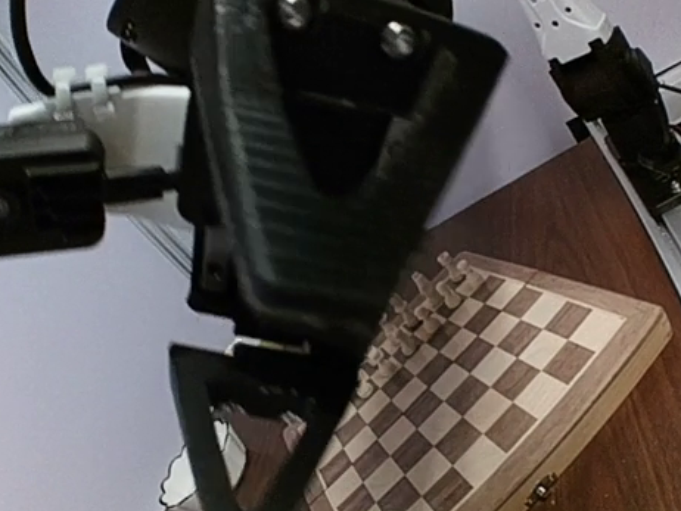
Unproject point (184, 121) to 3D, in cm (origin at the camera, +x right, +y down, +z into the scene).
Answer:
(-4.1, -3.6, 12.4)

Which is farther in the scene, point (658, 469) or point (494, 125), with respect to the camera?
point (494, 125)

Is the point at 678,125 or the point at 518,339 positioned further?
the point at 678,125

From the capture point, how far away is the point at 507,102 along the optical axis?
0.660m

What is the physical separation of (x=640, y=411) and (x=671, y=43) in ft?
1.856

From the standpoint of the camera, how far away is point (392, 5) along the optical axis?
0.089 metres

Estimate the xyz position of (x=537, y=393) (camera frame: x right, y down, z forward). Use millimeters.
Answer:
(133, 93, 309)

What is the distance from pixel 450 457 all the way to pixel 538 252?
0.252 meters

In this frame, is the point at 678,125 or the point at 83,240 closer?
the point at 83,240

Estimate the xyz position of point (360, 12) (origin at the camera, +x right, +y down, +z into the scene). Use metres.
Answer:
(0.003, -0.046, 0.086)

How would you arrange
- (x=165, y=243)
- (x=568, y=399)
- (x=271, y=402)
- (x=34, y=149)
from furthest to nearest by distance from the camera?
(x=165, y=243), (x=568, y=399), (x=271, y=402), (x=34, y=149)

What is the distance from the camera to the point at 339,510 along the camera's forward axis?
0.353 m

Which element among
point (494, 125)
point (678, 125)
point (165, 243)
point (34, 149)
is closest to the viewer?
point (34, 149)

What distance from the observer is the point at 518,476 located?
26.7 centimetres

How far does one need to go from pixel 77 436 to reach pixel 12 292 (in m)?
0.247

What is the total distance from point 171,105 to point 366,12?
0.232 feet

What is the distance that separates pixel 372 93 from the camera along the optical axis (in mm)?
91

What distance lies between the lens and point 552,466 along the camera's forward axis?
0.267 meters

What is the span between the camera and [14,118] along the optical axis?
0.119 meters

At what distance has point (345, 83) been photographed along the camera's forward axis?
9.0 cm

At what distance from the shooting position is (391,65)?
89 millimetres

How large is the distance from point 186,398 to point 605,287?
35.1 centimetres

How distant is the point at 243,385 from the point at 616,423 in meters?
0.244
